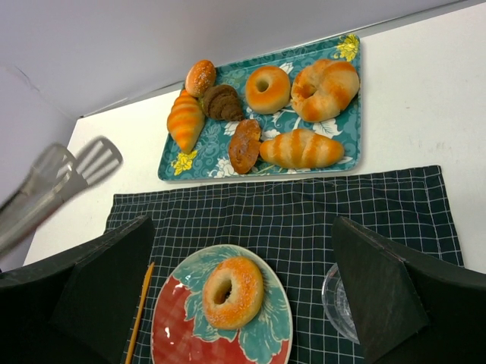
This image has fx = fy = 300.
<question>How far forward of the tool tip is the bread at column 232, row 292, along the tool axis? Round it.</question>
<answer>0.06 meters</answer>
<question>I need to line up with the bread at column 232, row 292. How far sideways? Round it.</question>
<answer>left: 0.01 meters</answer>
